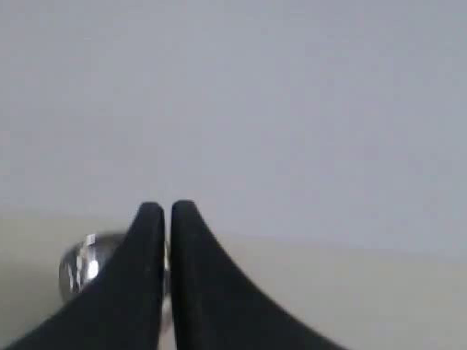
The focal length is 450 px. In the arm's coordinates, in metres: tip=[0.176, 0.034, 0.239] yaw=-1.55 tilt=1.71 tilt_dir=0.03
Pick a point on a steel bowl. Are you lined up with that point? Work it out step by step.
Steel bowl: at (85, 265)
Going straight down, the gripper lands: below the picture
Error right in the picture ≈ -0.078 m
Error up in the picture ≈ 0.350 m
Picture right, in the arm's axes = (cos(yaw), sin(yaw)) = (cos(-1.55), sin(-1.55)) = (0.021, -1.000)
Picture up, in the arm's axes = (-sin(yaw), cos(yaw)) = (1.000, 0.021)
Move = error right × picture right + error up × picture up = -0.078 × (0.021, -1.000) + 0.350 × (1.000, 0.021) = (0.348, 0.085) m
New position = tip + move = (0.176, 0.034) + (0.348, 0.085) = (0.524, 0.119) m
Length of the move = √(0.348² + 0.085²) = 0.358 m
Lined up (within 0.02 m)? 0.358 ≥ 0.02, so no
